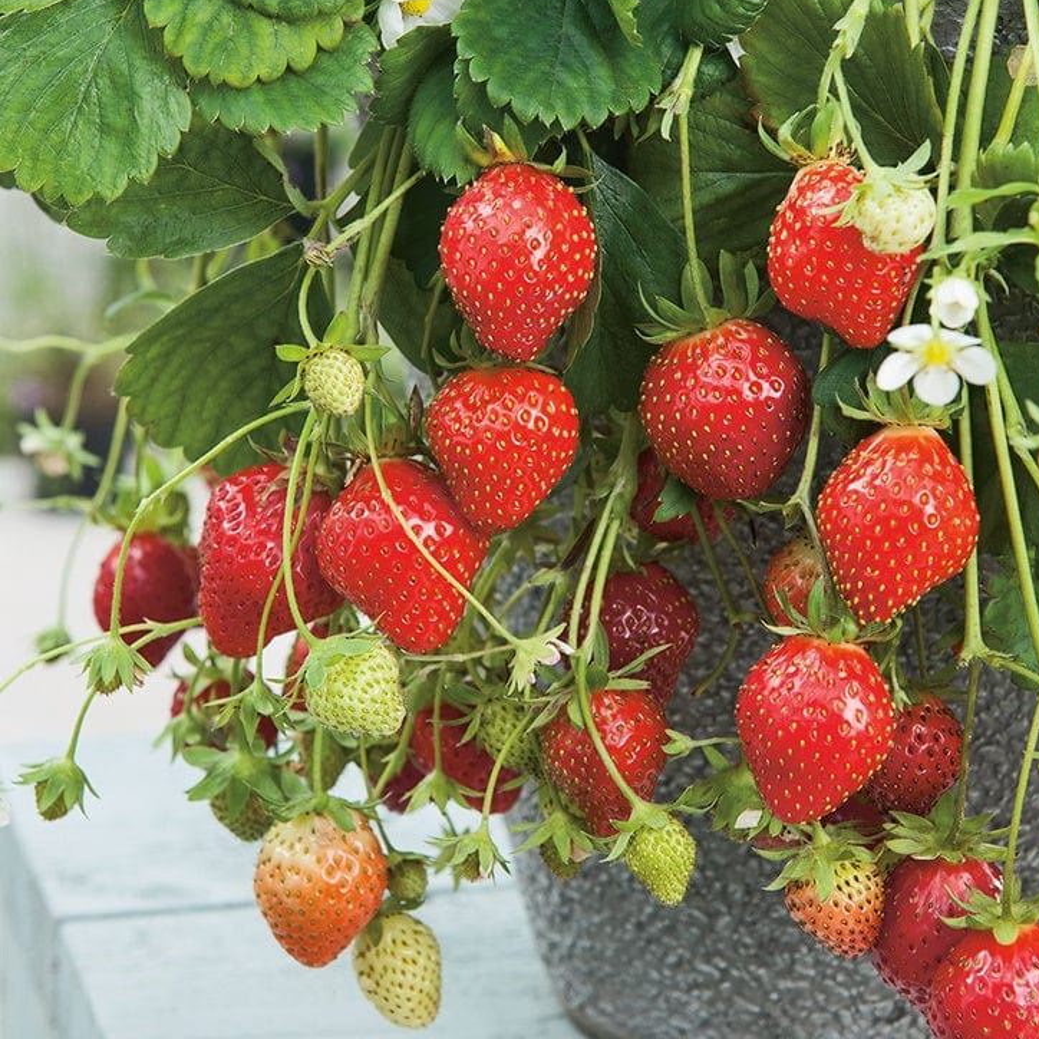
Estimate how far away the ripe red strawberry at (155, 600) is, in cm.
92.7
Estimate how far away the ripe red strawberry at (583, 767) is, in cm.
81.7
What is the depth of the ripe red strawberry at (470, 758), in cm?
87.0
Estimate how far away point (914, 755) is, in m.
0.809
